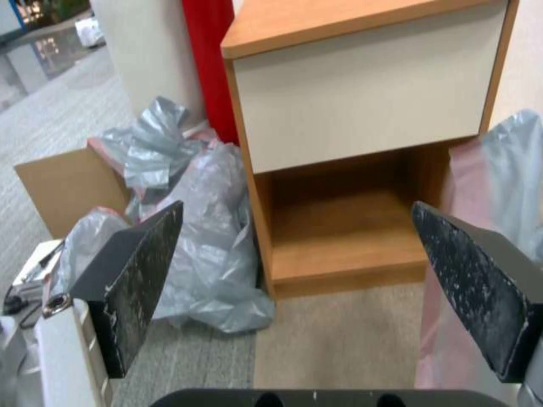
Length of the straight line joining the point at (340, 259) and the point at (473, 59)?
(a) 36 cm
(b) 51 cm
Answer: a
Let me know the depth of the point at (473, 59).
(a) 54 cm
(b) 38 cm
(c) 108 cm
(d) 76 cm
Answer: b
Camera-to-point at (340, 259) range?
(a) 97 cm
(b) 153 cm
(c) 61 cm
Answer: c
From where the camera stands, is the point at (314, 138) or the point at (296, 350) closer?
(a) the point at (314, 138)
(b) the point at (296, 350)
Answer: a
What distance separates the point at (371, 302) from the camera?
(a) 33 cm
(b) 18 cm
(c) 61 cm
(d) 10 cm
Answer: c
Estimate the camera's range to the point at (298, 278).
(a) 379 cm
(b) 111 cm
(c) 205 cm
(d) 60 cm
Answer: d
